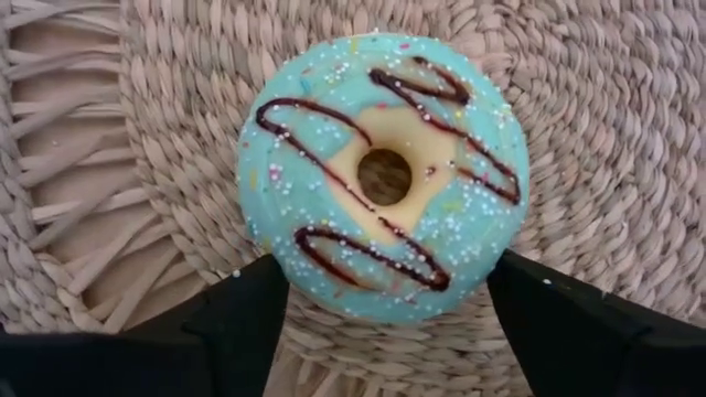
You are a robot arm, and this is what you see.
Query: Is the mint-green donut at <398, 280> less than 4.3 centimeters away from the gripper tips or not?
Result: Yep
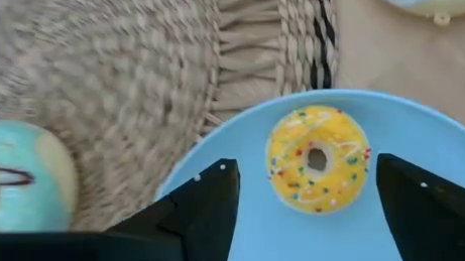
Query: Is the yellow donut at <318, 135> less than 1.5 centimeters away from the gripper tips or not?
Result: Nope
